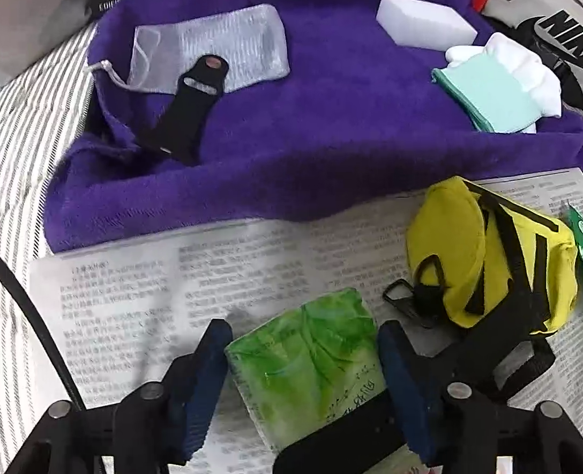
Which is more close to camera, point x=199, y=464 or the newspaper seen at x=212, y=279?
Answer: Point x=199, y=464.
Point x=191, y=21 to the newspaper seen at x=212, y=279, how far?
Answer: 0.193 meters.
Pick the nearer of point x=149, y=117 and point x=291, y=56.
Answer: Point x=149, y=117.
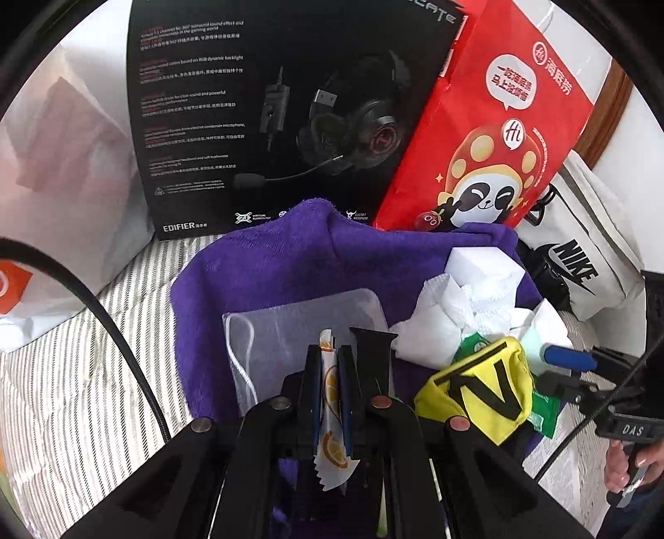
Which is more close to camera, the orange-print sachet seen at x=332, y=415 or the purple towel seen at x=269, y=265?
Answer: The orange-print sachet.
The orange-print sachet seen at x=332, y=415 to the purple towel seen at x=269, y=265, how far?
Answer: 0.100 meters.
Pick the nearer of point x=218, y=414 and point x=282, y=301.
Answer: Point x=218, y=414.
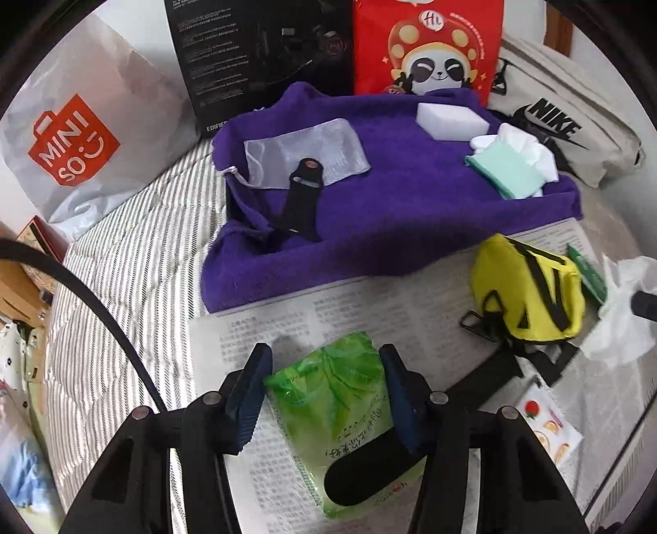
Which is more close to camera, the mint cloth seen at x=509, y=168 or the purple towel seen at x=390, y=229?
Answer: The purple towel.
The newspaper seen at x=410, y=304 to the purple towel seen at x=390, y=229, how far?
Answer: 0.046 meters.
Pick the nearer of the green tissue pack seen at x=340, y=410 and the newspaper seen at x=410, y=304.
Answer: The green tissue pack.
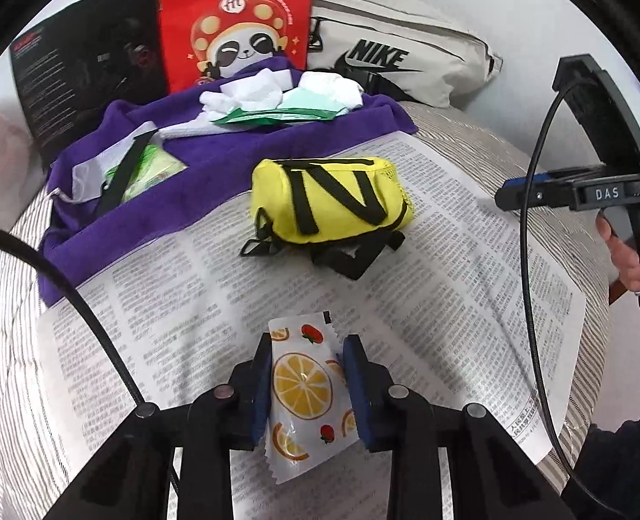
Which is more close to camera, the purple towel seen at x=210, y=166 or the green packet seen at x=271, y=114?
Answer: The purple towel.
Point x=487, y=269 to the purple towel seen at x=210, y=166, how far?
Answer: 0.199 meters.
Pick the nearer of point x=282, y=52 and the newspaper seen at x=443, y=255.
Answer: The newspaper seen at x=443, y=255.
